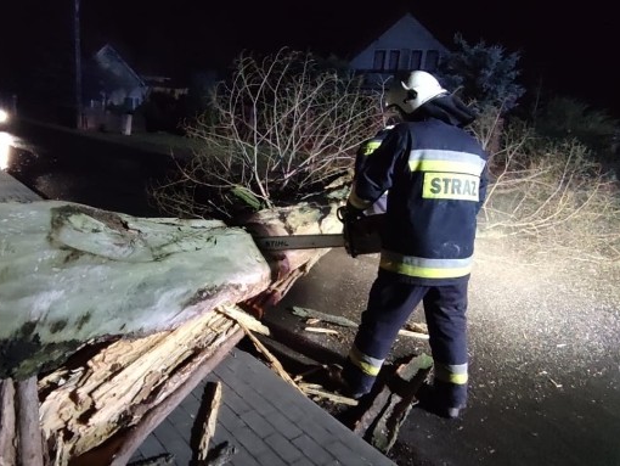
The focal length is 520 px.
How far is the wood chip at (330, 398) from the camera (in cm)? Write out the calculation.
Edge pixels: (304, 392), (357, 404)
Physical span ≈ 33.9 cm
Span in pixels = √((357 − 304)² + (404 − 392)²) = 54 px
Depth = focal length × physical span / span in pixels = 520 × 33.9 / 54 = 326.4 cm
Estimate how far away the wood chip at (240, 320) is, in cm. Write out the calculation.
Edge pixels: (222, 305), (270, 335)
Physical span ≈ 36.5 cm
Span in pixels = √((270 − 222)² + (335 − 305)²) = 57 px
Depth = focal length × physical span / span in pixels = 520 × 36.5 / 57 = 333.0 cm
